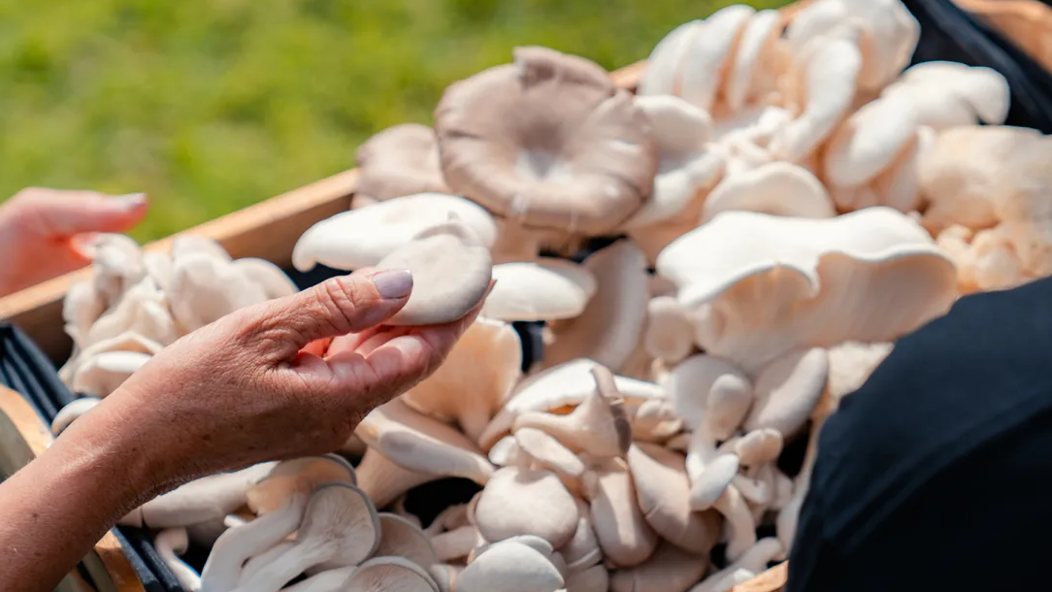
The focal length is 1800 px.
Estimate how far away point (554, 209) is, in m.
0.841
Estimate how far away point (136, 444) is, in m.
0.690
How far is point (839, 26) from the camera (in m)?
0.944
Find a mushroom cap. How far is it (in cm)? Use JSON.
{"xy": [545, 142], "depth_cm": 90.1}
